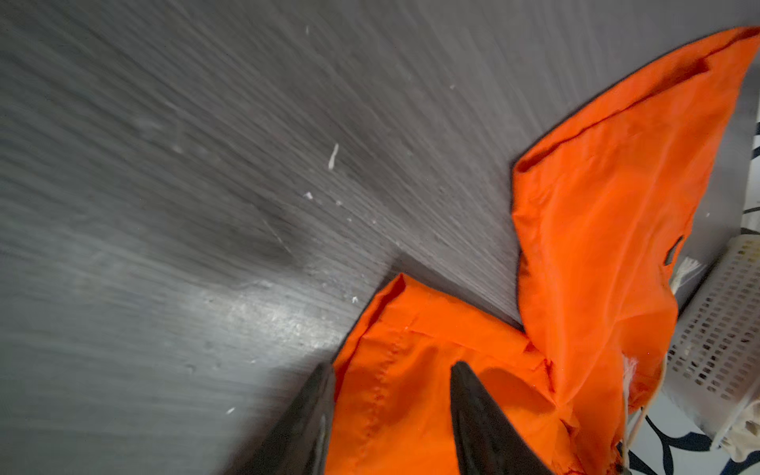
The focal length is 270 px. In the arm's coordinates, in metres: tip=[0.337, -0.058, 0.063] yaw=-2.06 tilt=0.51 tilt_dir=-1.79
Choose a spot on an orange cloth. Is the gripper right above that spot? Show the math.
Orange cloth: pixel (610, 182)
Spot straight below the gripper: (341, 307)
Gap right in the picture ≈ 0.195 m
Gap up in the picture ≈ 0.045 m
Picture right, in the arm's axes = (cos(yaw), sin(yaw)) = (cos(-2.06), sin(-2.06)) = (-0.470, -0.883)
Picture up, in the arm's axes = (-sin(yaw), cos(yaw)) = (0.883, -0.470)
Move = gap right × picture right + gap up × picture up = 0.195 × (-0.470, -0.883) + 0.045 × (0.883, -0.470) = (-0.052, -0.193) m
New position = tip + move = (0.337, -0.058) + (-0.052, -0.193) = (0.285, -0.251) m
Length of the move = √((-0.052)² + (-0.193)²) = 0.200 m
Lined up (within 0.02 m)? 0.200 ≥ 0.02, so no
